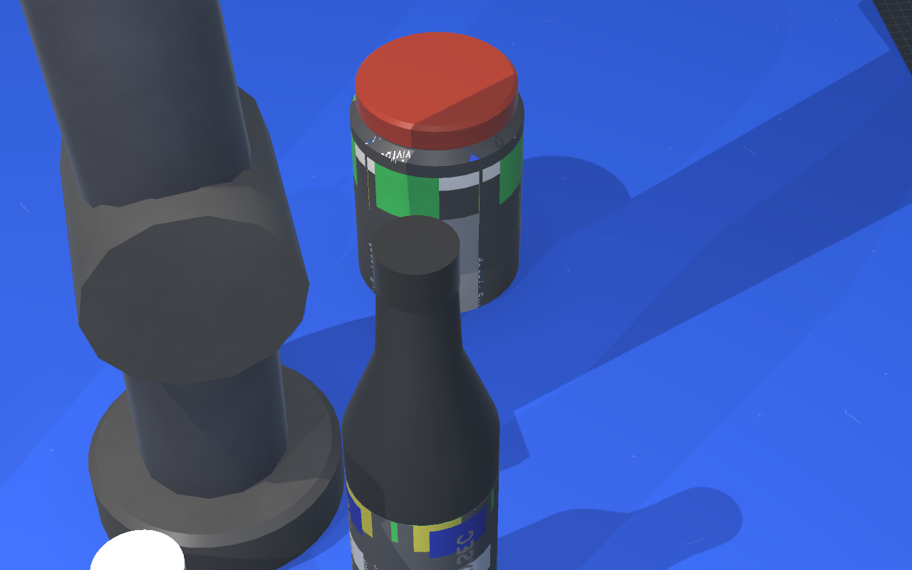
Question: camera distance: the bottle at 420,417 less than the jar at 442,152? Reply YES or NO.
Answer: YES

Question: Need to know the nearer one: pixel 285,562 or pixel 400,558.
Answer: pixel 400,558

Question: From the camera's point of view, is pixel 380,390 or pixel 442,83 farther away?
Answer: pixel 442,83

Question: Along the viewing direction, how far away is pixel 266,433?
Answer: 72.5 centimetres

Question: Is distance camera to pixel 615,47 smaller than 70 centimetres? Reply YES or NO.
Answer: NO

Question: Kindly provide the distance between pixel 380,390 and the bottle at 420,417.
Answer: 1.8 centimetres

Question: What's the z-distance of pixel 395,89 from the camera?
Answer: 79.7 centimetres

